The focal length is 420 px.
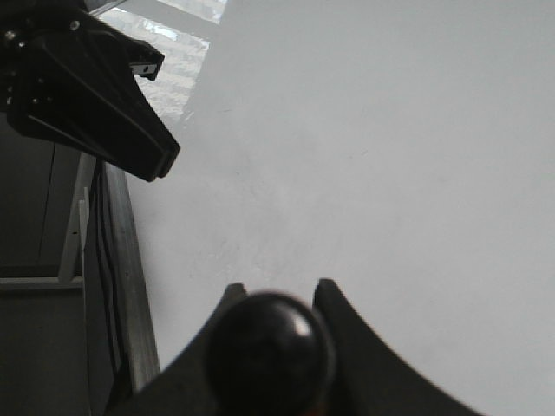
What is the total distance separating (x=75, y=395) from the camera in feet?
3.43

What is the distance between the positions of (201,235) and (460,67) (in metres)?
0.27

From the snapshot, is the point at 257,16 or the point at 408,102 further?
the point at 257,16

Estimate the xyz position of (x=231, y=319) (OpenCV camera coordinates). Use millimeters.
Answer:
(-10, 25, 90)

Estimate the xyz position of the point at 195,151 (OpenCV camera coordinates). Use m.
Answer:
(-0.087, -0.049, 0.435)

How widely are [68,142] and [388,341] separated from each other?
0.21 metres

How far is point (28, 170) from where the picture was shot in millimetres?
989

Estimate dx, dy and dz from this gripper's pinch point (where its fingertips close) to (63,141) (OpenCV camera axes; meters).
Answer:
(-0.105, -0.059, 0.088)

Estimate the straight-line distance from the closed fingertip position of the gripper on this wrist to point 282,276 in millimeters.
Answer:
198

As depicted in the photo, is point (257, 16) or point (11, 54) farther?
point (257, 16)

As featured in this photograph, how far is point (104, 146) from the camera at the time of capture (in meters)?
0.20

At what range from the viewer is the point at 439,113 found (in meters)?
0.35

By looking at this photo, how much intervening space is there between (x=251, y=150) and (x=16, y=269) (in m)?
1.06

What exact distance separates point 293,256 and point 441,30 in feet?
0.84

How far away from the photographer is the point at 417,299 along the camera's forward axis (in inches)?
10.77

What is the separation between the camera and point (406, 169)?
1.091 feet

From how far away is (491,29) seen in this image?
0.38 metres

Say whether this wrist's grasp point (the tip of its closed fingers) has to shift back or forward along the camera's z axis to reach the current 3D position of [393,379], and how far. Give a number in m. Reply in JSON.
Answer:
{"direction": "back", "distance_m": 0.048}

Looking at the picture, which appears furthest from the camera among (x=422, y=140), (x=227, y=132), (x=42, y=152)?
(x=42, y=152)

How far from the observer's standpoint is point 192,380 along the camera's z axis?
69 millimetres

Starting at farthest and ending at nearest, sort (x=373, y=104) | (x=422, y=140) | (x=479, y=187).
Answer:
1. (x=373, y=104)
2. (x=422, y=140)
3. (x=479, y=187)

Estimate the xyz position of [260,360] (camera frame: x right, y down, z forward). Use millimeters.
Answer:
(-4, 31, 83)

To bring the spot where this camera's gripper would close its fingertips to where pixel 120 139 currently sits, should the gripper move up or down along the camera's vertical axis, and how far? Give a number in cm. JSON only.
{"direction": "up", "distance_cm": 6.0}

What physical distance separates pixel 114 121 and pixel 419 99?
263mm

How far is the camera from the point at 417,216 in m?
0.31

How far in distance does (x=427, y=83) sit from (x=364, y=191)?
11.9 centimetres

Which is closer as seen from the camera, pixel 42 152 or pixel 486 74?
pixel 486 74
